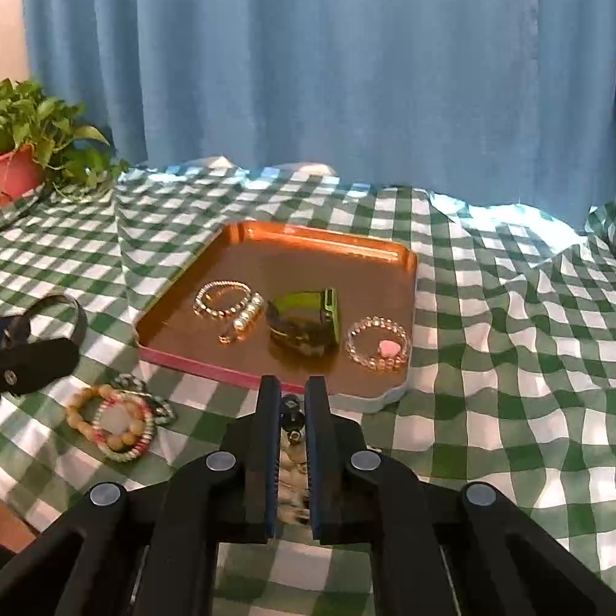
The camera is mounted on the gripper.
Does the width of the black-and-green watch fall short of 9 centimeters? Write 1 for yes and 0 for no.
Answer:
1
What camera-frame translation would place the potted plant @ [18, 135] exactly where the black-and-green watch @ [310, 331] is (left/right, up/down, forward/back)? [centimetres]
Answer:
right by 49.9, down by 30.8, back by 17.2
Down or up in the picture: which way must the copper jewelry tray @ [279, 259] go to end up at the potted plant?
Answer:
up
With the copper jewelry tray @ [279, 259] as the destination, does the black-and-green watch travel closer to the camera or farther from the camera?
Answer:
farther
